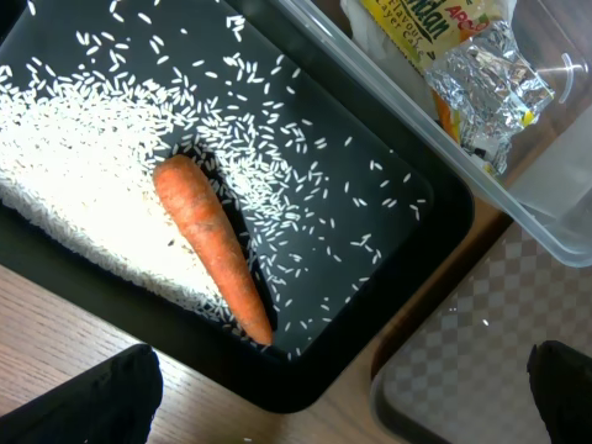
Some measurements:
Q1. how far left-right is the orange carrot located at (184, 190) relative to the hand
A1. Left: 8.5 cm.

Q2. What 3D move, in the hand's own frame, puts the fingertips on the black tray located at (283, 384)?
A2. Left: 4.1 cm, then down: 15.5 cm, then forward: 13.3 cm.

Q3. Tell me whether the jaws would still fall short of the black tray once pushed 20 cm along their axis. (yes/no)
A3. No.

